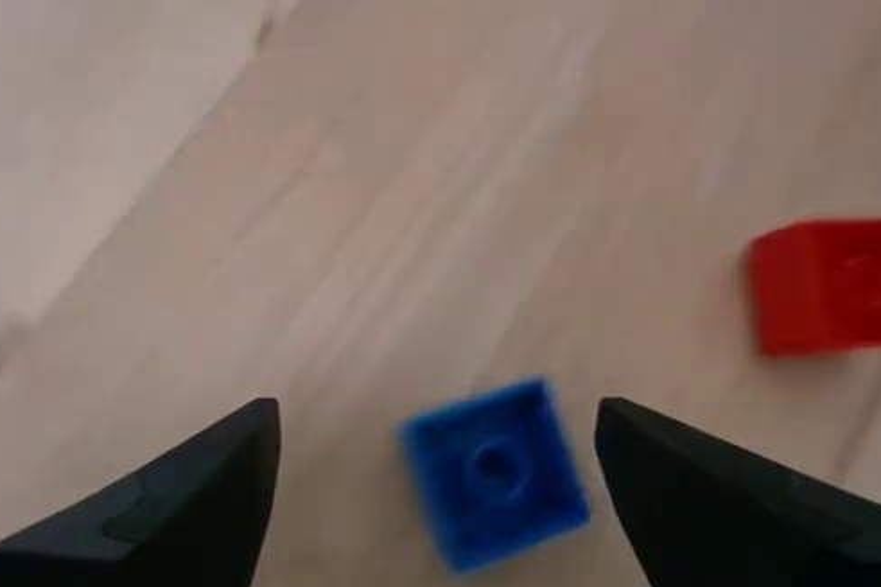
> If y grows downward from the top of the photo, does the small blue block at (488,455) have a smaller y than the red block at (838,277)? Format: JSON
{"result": "no"}
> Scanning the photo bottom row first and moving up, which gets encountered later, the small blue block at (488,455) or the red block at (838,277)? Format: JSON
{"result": "the red block"}
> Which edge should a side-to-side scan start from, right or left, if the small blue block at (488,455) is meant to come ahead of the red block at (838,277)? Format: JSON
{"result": "left"}
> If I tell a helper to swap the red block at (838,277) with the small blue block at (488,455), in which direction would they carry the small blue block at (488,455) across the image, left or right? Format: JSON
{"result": "right"}
